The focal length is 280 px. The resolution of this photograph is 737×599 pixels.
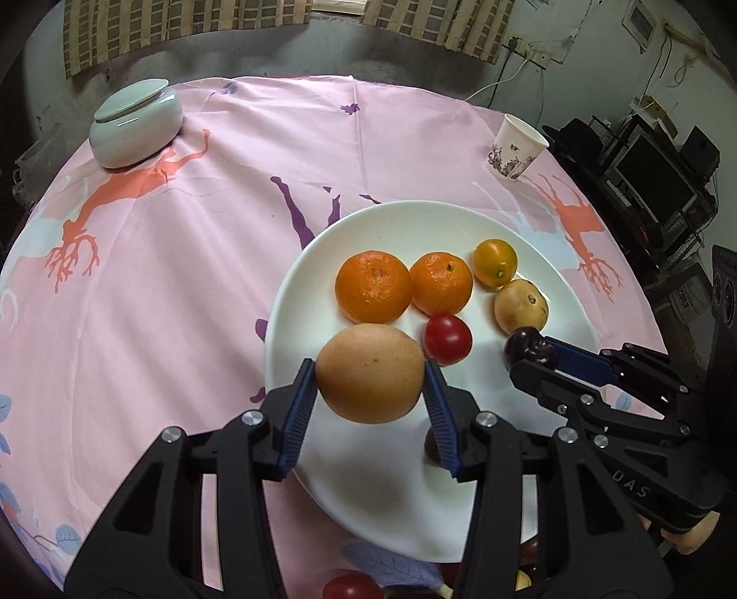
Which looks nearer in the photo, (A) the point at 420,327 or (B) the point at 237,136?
(A) the point at 420,327

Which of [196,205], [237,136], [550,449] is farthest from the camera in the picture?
[237,136]

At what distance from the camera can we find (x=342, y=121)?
331mm

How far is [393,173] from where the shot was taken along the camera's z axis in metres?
0.292

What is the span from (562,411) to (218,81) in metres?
0.630

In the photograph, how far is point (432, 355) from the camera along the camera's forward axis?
0.170 m

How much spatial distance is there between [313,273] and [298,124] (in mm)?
255

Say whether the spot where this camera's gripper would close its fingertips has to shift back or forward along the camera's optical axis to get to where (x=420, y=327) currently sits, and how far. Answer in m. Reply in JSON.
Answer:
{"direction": "forward", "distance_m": 0.062}

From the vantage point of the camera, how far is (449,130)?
0.386 m

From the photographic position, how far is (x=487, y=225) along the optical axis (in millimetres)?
231

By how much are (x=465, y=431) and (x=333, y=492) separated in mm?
78

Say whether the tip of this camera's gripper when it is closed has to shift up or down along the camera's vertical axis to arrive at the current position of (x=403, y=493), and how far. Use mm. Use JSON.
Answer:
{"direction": "down", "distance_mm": 80}

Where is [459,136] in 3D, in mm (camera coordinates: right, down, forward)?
(145, -247, 382)

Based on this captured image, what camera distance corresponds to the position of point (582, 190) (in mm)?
812

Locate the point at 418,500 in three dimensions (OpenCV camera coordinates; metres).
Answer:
(0.029, 0.120, 0.130)

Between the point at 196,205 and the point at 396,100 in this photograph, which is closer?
the point at 196,205

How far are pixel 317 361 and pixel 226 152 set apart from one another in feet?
0.871

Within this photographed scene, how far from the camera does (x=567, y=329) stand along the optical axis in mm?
205

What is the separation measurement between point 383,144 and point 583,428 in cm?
34.6

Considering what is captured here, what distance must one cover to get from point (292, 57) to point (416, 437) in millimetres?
1042

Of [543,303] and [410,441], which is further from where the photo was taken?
[543,303]

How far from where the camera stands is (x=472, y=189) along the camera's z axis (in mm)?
311

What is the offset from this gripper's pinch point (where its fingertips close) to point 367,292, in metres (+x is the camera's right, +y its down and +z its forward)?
(0.000, -0.035, 0.027)

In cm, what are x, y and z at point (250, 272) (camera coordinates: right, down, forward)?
(-8.4, -1.4, 19.0)

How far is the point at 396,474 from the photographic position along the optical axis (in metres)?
0.137

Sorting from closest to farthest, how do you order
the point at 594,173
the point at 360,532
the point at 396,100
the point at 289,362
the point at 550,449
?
the point at 550,449
the point at 360,532
the point at 289,362
the point at 396,100
the point at 594,173

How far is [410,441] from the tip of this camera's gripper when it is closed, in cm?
6.3
